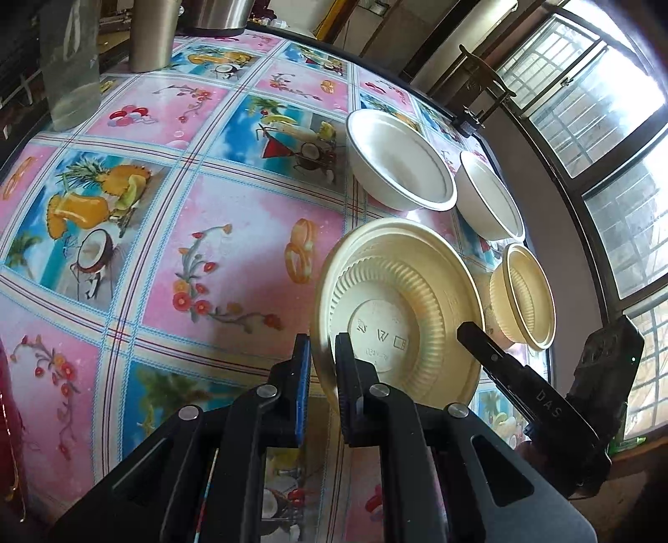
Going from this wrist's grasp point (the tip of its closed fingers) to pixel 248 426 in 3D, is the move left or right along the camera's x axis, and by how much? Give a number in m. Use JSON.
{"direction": "left", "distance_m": 0.019}

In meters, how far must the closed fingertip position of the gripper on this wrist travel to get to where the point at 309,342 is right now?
0.019

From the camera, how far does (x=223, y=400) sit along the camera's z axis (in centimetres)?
12.8

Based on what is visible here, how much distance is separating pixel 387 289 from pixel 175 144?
0.699 ft

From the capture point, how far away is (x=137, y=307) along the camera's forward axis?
0.126m

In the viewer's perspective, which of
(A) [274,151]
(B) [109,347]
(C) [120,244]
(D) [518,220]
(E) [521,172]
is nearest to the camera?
(B) [109,347]

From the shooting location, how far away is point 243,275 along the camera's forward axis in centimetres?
16.2

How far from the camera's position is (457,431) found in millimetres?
56

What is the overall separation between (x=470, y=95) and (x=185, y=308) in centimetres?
178.8

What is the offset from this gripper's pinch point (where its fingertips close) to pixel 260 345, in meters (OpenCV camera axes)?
(-0.036, 0.009, 0.019)

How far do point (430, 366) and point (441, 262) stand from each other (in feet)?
0.256

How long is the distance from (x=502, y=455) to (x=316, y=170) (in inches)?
9.36

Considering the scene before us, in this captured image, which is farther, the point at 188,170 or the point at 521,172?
the point at 521,172

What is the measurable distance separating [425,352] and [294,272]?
115mm

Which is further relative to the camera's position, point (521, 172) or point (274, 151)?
point (521, 172)

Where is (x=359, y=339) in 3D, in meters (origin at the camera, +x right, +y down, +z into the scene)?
(0.026, 0.044, 0.166)

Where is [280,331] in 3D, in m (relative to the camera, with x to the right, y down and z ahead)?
(-0.025, 0.036, 0.158)

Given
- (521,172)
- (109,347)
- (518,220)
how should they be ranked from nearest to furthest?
(109,347) → (518,220) → (521,172)

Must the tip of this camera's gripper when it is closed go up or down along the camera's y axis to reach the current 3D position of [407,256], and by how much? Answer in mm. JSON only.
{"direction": "up", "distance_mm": 47}

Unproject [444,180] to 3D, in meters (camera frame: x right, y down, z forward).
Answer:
(0.132, -0.099, 0.239)

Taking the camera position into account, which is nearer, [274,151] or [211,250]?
[211,250]

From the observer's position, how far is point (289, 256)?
0.591 feet

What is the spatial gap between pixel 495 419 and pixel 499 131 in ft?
5.359

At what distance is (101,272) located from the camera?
0.397 ft

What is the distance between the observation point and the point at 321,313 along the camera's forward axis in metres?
0.114

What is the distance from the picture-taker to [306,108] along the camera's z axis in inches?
10.35

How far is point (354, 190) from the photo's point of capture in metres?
0.232
